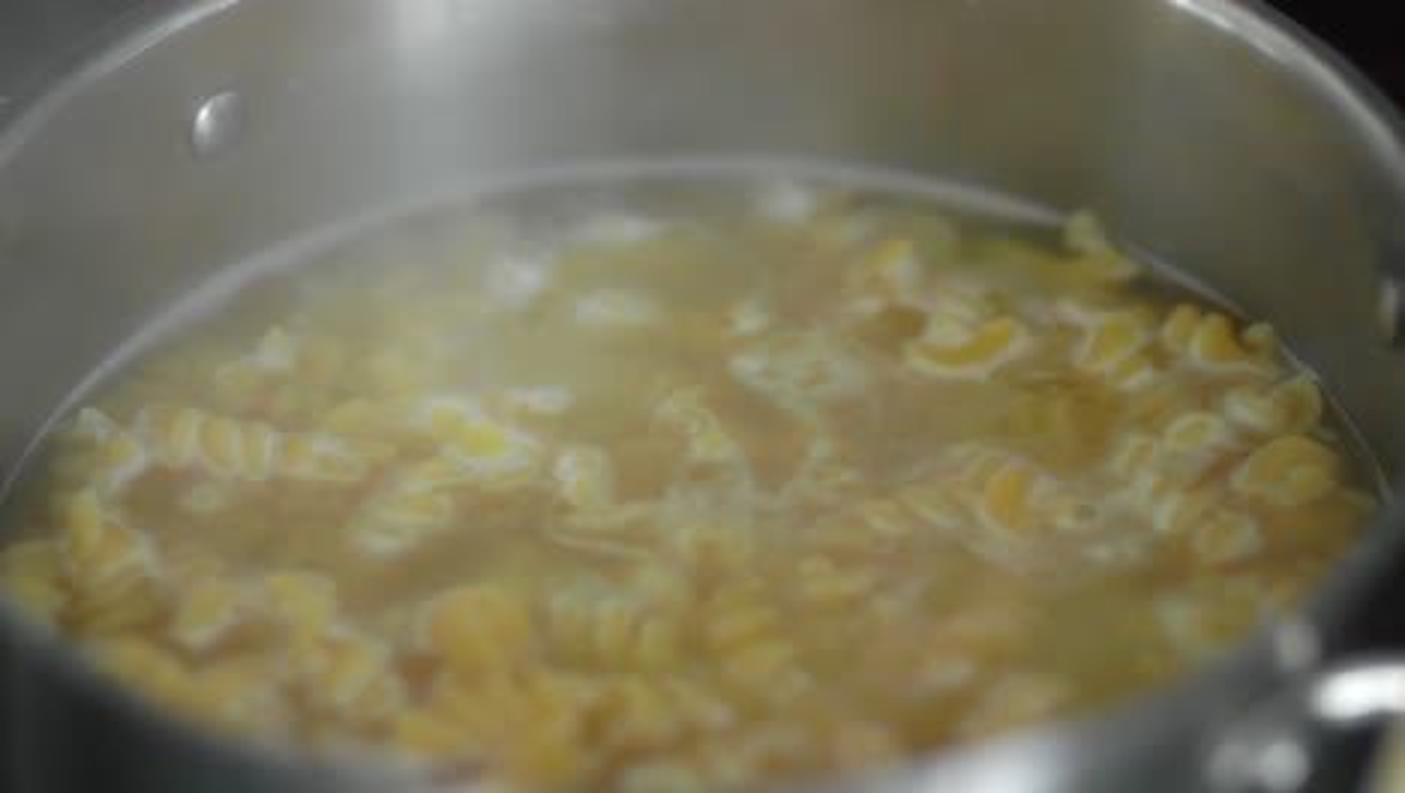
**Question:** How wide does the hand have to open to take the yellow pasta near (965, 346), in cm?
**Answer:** 1.0 cm.

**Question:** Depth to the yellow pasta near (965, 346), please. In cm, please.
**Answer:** 59.8 cm.

